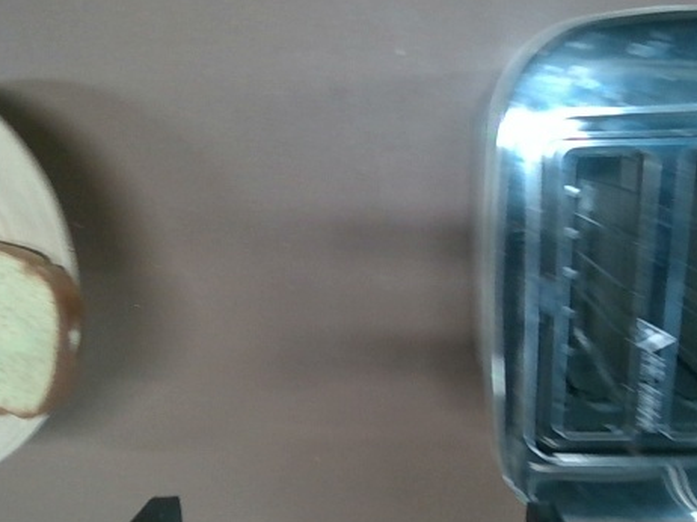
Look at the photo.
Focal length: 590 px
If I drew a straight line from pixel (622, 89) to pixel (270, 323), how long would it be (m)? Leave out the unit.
0.328
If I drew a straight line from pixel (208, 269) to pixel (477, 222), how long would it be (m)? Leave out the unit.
0.219
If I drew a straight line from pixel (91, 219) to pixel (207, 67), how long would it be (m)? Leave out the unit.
0.157
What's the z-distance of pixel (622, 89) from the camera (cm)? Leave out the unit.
24.4
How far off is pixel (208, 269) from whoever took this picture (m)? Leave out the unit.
0.487
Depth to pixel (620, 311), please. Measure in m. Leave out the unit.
0.280
